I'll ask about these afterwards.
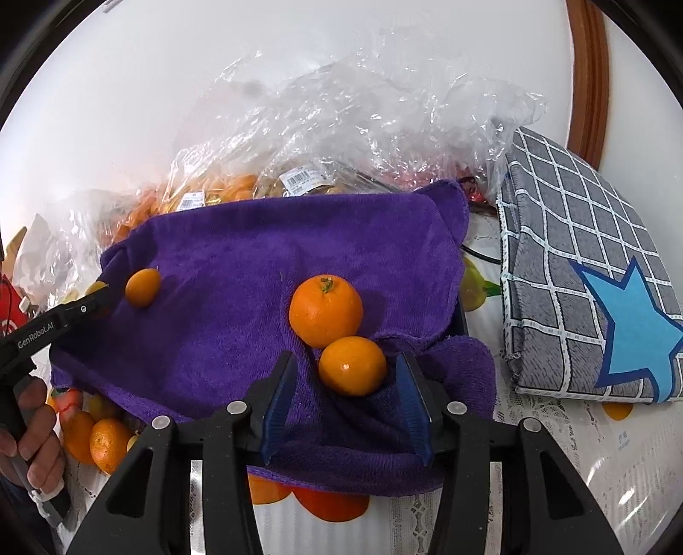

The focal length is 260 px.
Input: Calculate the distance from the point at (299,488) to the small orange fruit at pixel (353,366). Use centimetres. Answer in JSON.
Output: {"result_cm": 7.0}
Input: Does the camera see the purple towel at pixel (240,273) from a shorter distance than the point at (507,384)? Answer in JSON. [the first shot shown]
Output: {"result": false}
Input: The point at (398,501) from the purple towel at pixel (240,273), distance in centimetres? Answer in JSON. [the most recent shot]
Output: {"result_cm": 20.0}
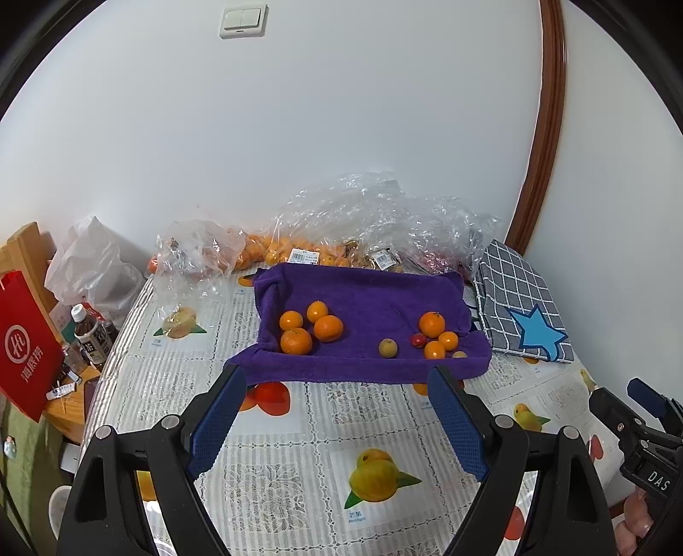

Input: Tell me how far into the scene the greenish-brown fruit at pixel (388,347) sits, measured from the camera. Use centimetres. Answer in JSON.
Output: {"result_cm": 34.5}
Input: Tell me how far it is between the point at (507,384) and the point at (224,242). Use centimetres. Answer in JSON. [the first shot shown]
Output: {"result_cm": 27.3}
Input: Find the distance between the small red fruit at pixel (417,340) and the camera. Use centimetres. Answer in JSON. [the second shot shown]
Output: {"result_cm": 37.4}
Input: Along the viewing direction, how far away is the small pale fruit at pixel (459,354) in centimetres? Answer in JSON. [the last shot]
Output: {"result_cm": 34.7}
